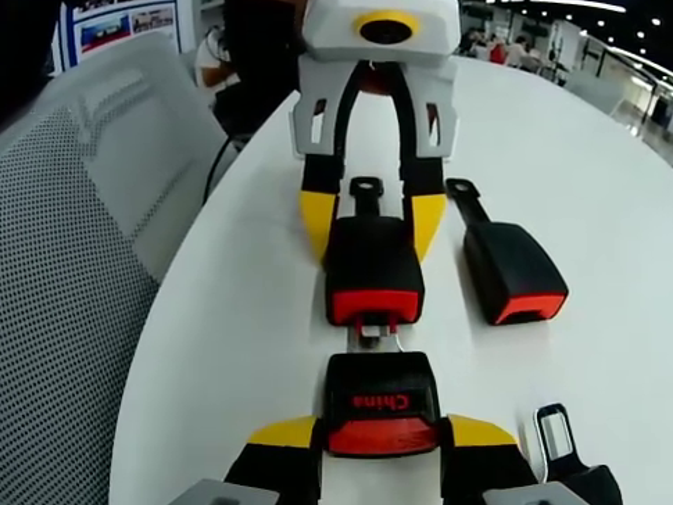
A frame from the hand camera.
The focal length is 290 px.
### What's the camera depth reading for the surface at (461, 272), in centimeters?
~18.8 cm

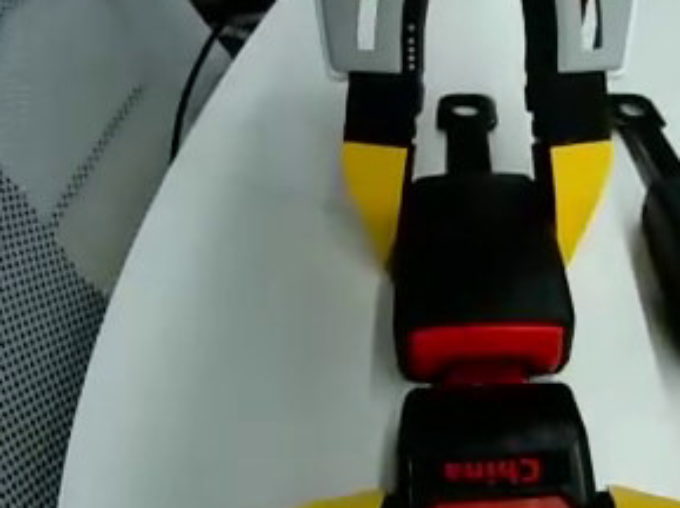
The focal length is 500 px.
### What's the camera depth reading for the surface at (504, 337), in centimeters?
~12.8 cm

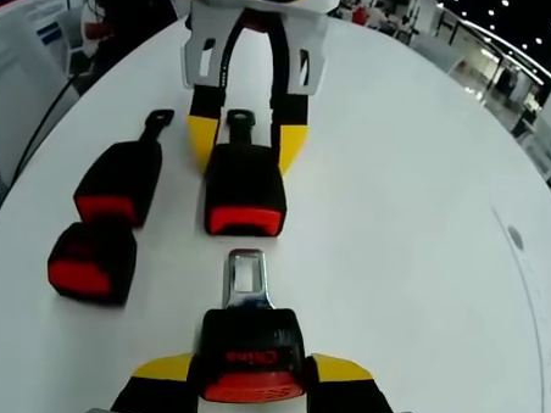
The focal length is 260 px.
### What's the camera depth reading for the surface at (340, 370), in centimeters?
~8.2 cm

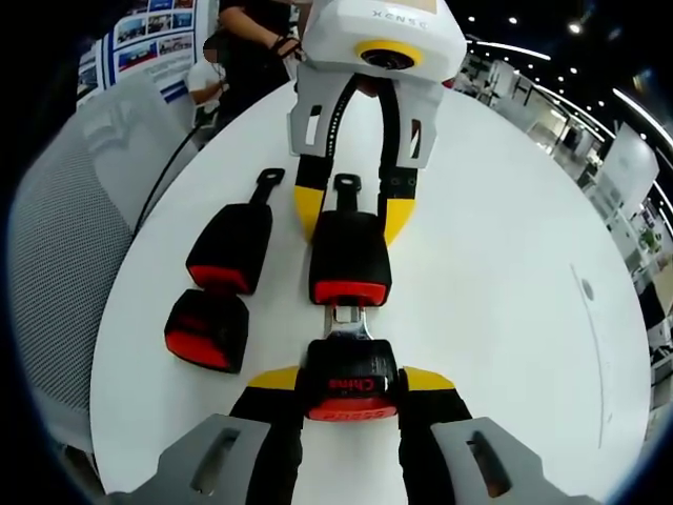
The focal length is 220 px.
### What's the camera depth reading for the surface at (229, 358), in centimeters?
~10.7 cm

